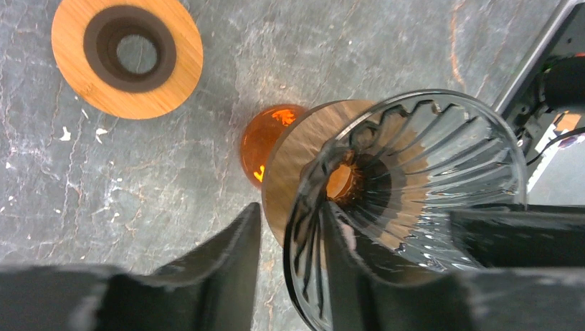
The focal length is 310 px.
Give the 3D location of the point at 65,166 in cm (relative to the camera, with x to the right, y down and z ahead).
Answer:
(-18.3, 0.1, 25.0)

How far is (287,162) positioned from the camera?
0.511ft

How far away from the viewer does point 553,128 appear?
0.40 meters

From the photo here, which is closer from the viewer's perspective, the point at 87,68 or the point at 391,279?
the point at 391,279

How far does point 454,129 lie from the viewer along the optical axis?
0.13 m

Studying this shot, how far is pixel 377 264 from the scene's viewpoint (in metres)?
0.08

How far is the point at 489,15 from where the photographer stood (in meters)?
0.34

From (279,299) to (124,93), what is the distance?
0.25m

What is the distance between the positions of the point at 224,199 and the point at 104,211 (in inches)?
3.99

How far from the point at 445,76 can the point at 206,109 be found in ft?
0.85

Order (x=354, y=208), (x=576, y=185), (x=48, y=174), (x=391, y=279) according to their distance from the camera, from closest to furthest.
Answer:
1. (x=391, y=279)
2. (x=354, y=208)
3. (x=48, y=174)
4. (x=576, y=185)

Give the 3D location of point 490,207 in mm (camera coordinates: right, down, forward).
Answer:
(92, 19, 141)

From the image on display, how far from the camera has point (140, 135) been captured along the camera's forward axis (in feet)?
0.86

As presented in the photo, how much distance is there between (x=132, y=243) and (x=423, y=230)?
24.5 centimetres

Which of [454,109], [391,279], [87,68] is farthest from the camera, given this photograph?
[87,68]

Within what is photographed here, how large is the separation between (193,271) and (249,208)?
0.06 meters

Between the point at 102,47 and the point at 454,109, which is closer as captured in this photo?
the point at 454,109

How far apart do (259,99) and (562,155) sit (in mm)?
430

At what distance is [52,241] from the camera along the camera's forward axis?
0.847 feet

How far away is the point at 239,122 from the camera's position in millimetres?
285

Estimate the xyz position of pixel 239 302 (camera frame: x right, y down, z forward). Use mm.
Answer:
(-15, 39, 88)

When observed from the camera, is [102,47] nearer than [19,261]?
Yes

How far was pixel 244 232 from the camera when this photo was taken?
103 mm
